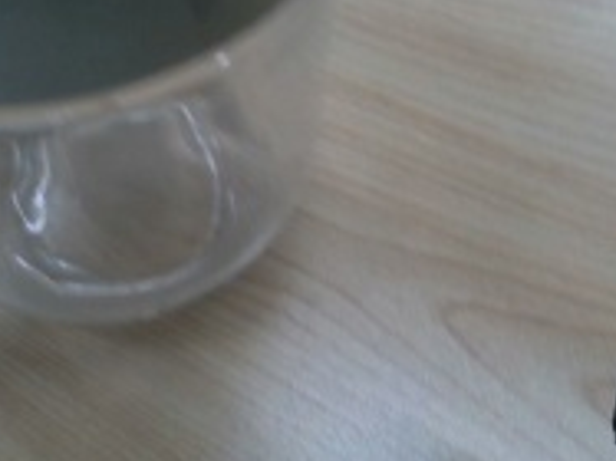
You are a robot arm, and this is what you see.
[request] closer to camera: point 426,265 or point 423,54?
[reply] point 426,265
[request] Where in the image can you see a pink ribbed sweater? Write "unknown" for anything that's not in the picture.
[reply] unknown
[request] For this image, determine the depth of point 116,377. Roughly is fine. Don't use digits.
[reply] one hundred twenty-nine millimetres
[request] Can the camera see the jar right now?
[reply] yes
